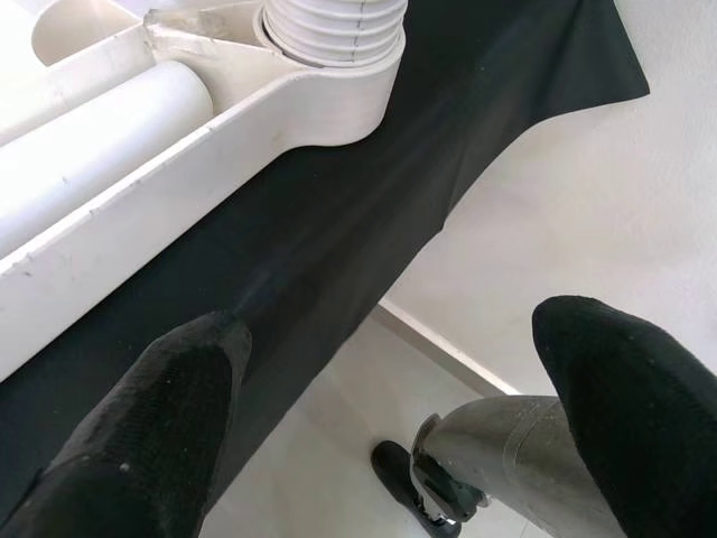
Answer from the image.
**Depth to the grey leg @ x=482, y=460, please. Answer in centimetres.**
The grey leg @ x=482, y=460 sits about 38.3 centimetres away.

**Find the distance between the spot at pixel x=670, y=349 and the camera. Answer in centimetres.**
Around 7.2 centimetres.

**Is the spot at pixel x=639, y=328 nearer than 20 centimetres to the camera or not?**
Yes

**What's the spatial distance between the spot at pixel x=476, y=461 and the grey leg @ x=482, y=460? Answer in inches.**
I'd say 0.5 inches.

